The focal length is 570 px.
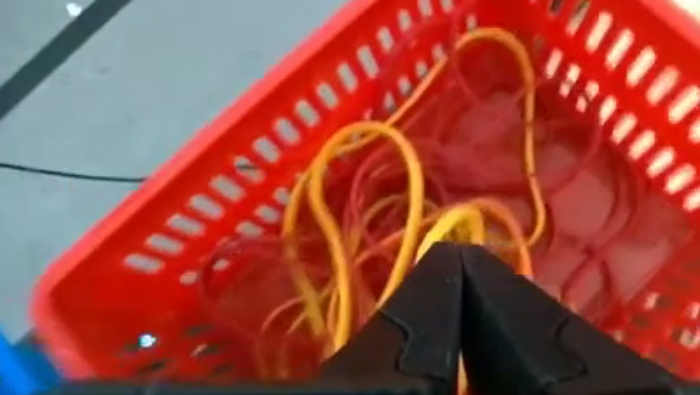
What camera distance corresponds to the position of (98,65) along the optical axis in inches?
55.22

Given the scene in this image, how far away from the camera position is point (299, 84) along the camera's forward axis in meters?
0.138

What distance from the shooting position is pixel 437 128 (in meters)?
0.170

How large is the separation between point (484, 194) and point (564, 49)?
4.8 centimetres

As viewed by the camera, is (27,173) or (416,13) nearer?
(416,13)

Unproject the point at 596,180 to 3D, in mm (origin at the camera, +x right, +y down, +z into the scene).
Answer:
(75, -5, 165)

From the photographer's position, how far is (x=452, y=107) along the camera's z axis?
169 mm

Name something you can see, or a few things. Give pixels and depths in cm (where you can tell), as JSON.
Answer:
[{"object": "red basket", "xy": [665, 137], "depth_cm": 14.3}, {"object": "yellow band", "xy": [447, 224]}]

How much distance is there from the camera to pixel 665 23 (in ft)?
0.390

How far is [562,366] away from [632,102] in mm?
110

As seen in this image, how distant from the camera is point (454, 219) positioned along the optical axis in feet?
0.512

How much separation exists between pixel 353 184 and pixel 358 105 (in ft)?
0.075

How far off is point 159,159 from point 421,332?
1326mm

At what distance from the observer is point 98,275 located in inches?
5.51

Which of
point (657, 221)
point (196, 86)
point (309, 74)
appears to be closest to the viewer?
point (309, 74)

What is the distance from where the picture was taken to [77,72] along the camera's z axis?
4.622 ft

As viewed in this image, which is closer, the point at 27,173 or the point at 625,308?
the point at 625,308

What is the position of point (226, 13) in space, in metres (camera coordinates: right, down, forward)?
(-0.291, -0.439, 1.362)
